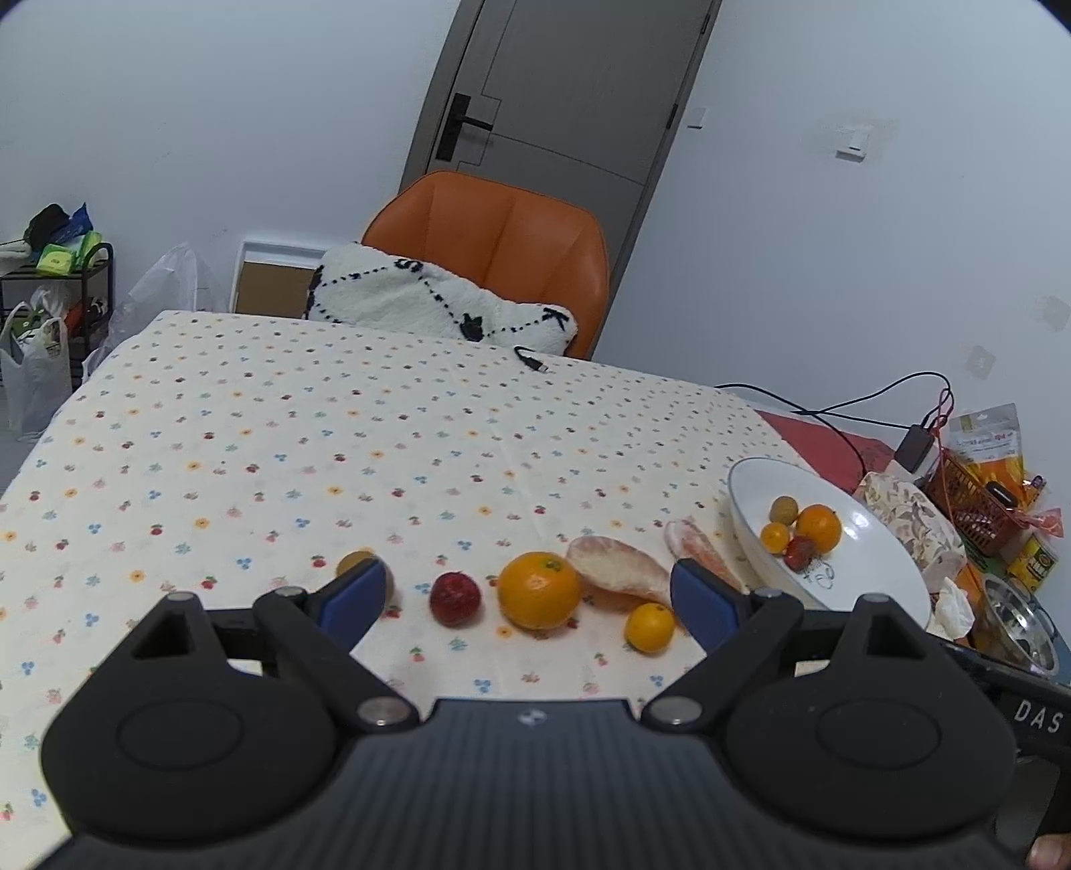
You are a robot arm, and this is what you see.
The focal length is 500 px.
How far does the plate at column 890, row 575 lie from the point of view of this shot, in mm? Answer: Somewhere near 328mm.
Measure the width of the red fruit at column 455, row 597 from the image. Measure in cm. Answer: That'd be about 2.4cm.
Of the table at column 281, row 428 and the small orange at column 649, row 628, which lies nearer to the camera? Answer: The small orange sits closer.
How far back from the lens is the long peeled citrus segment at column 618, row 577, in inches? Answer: It's roughly 9.4in from the lens.
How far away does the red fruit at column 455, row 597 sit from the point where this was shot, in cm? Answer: The depth is 21.0cm.
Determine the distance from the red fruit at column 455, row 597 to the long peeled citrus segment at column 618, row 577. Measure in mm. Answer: Around 82mm.
